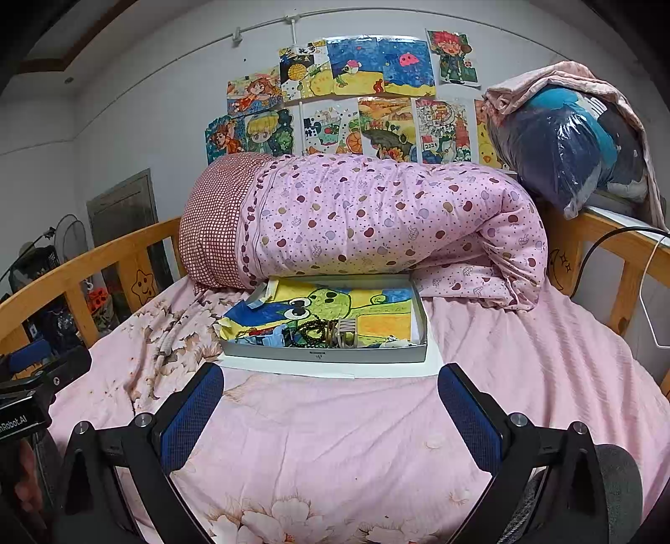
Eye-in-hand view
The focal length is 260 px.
So how far away from us is pixel x=341, y=291 in this picture in millimeters? Format: JSON
Answer: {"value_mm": 583}
If you measured straight from pixel x=210, y=250 to pixel x=341, y=291 with a ruler, what would you get in millimeters? Format: JSON
Answer: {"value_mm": 340}
which one closer to camera, pixel x=511, y=285 or pixel x=132, y=144? Format: JSON
Answer: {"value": "pixel x=511, y=285"}
Identify whichever of pixel x=185, y=439 and pixel x=382, y=413 lies farther from the camera. Format: JSON
Answer: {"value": "pixel x=382, y=413"}
Quick one: depth of pixel x=210, y=250 in millimeters? Format: JSON
Answer: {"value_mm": 588}
Find the depth of pixel x=486, y=232. I need it in millimeters. Format: JSON
Answer: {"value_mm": 431}
